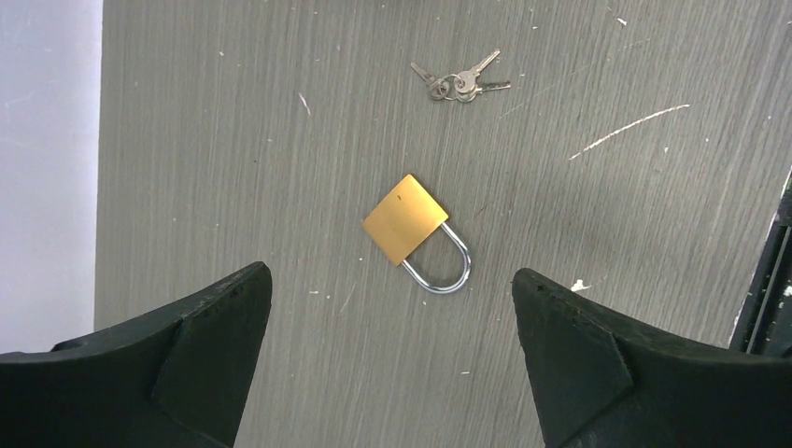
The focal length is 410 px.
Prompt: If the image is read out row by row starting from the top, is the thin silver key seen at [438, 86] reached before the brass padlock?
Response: yes

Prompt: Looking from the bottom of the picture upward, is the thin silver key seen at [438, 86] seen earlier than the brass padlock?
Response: no

